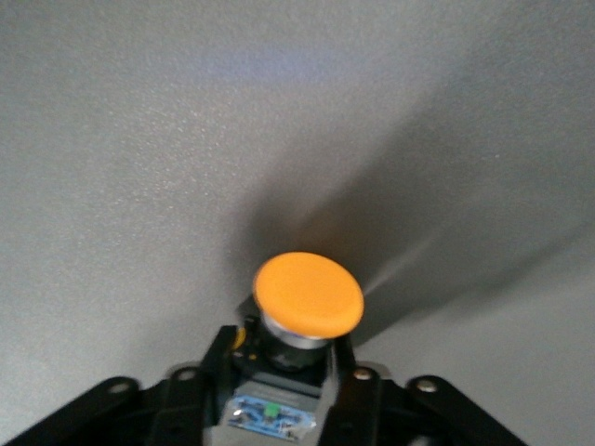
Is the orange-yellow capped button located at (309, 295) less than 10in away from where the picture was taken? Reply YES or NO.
YES.
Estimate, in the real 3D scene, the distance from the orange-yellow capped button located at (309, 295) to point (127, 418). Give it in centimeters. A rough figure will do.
7cm or so.
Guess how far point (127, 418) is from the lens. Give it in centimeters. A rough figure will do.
Depth: 10cm.
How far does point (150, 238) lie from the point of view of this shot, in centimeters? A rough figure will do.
About 15cm.
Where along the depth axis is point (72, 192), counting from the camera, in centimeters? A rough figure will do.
Point (72, 192) sits about 14cm away.
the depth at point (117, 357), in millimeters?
Close to 180mm.
